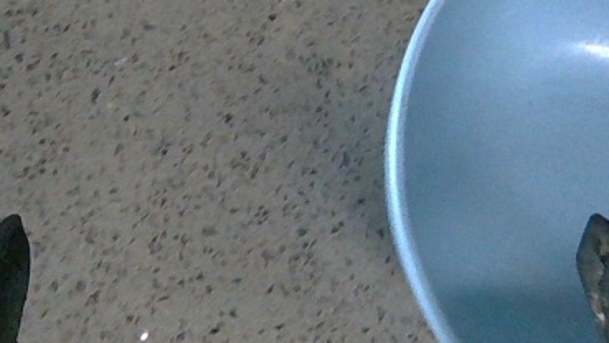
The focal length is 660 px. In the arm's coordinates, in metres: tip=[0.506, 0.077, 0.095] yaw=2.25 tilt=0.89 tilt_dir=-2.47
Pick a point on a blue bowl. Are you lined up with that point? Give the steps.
Blue bowl: pixel (583, 78)
Spot straight below the gripper: (256, 286)
Offset right in the picture ≈ 0.093 m
Offset up in the picture ≈ 0.059 m
Picture right, in the arm's axes = (cos(yaw), sin(yaw)) = (cos(2.25), sin(2.25)) = (-0.628, 0.778)
Picture up, in the arm's axes = (-sin(yaw), cos(yaw)) = (-0.778, -0.628)
Move = offset right × picture right + offset up × picture up = 0.093 × (-0.628, 0.778) + 0.059 × (-0.778, -0.628) = (-0.104, 0.035) m
New position = tip + move = (0.506, 0.077) + (-0.104, 0.035) = (0.402, 0.112) m
Distance to move = √((-0.104)² + 0.035²) = 0.110 m
Lined up (within 0.02 m)? 0.110 ≥ 0.02, so no
